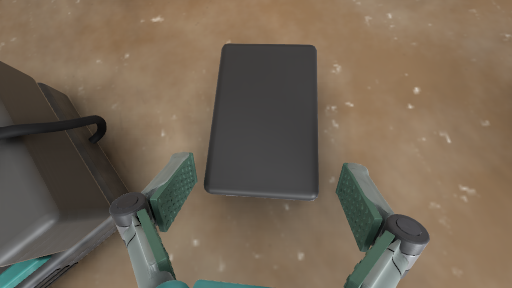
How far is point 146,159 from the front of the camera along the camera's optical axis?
0.183 metres

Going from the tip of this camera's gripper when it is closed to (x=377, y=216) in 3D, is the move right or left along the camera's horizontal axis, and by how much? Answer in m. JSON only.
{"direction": "right", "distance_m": 0.047}

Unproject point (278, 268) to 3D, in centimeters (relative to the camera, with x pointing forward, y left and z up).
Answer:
(15.4, -1.7, -9.6)

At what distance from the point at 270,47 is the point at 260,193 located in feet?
0.347

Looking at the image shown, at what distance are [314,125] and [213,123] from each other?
0.068 m

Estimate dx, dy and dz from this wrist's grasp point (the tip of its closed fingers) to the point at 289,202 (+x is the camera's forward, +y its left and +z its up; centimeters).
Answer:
(3.2, -2.2, -3.0)

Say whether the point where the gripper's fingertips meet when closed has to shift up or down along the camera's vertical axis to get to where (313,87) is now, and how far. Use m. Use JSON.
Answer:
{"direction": "up", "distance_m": 0.058}

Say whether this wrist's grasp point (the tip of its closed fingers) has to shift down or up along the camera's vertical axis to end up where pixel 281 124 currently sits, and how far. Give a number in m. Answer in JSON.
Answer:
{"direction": "up", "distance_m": 0.032}

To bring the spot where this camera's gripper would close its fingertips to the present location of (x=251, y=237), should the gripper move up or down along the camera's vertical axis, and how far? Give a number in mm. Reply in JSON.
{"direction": "down", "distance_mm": 57}

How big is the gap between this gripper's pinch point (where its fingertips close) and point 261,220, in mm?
53

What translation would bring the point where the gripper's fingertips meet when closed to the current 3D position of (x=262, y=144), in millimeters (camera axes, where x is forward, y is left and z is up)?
(-6, 2, 18)

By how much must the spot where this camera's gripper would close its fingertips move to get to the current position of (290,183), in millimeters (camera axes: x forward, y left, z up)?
(-13, -15, -5)

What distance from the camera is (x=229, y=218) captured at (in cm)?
16.6

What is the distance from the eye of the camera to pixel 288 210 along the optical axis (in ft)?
0.541

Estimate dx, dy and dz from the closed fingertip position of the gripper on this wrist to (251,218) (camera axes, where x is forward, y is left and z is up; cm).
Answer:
(3.0, 1.0, -4.3)

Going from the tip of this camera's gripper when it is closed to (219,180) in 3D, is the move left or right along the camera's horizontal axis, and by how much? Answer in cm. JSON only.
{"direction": "left", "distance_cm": 2.9}

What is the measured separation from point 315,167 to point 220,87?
3.35 inches

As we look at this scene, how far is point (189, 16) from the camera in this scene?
225 millimetres

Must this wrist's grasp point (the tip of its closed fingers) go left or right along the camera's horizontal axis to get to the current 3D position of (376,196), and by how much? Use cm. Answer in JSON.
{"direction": "right", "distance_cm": 5.3}

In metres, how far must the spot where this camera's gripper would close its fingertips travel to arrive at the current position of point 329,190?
0.067
